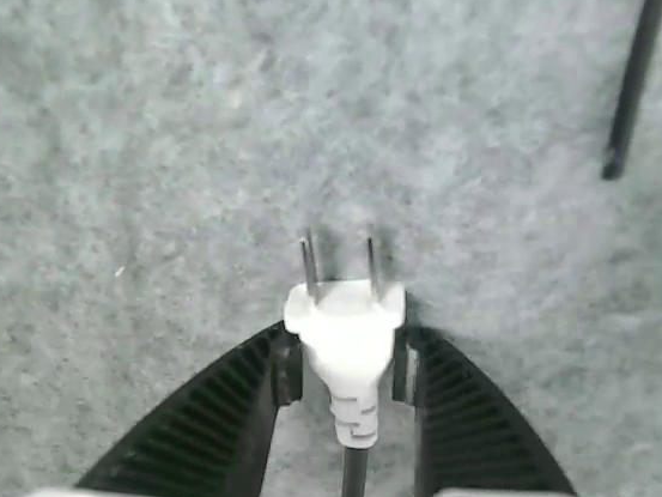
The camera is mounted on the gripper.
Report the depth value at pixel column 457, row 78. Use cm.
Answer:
10.4cm.
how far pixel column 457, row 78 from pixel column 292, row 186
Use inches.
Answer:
1.6in.
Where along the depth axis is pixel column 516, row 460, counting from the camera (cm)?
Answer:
8.8cm.
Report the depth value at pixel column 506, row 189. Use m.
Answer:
0.112m.
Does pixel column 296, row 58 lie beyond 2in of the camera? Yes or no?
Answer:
Yes.
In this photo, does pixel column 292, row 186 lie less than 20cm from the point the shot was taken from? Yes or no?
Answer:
Yes.
